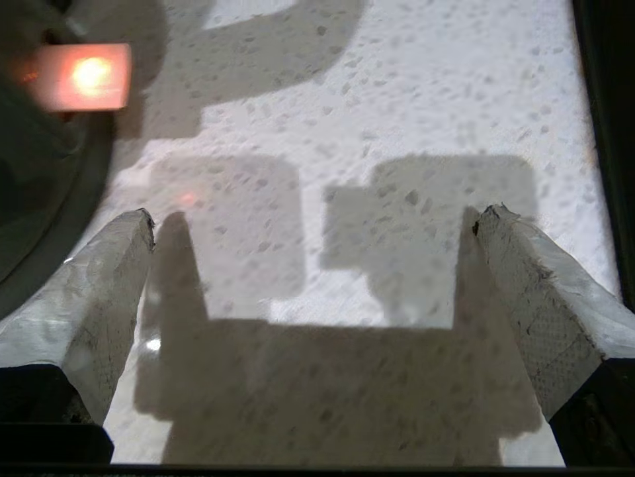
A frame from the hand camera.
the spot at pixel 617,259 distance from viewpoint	13cm.
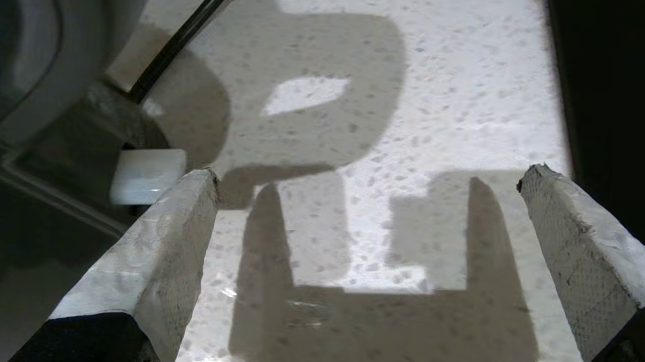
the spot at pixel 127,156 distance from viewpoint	12cm.
